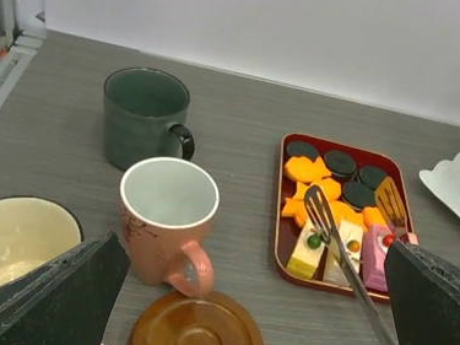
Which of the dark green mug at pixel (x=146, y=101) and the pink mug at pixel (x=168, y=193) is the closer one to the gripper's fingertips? the pink mug
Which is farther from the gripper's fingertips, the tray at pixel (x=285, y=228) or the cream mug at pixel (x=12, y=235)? the tray
